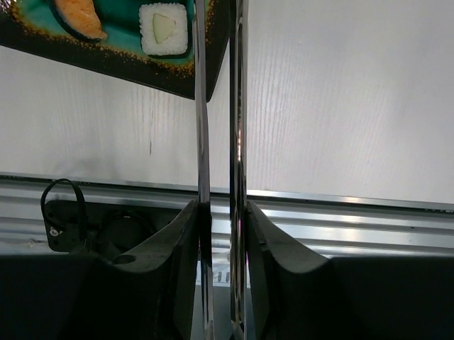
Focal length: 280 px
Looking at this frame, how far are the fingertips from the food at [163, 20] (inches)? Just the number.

6.9

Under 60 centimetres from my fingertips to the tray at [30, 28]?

Yes

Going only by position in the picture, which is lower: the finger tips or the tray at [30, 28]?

The finger tips

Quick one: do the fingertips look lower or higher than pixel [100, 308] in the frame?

Higher

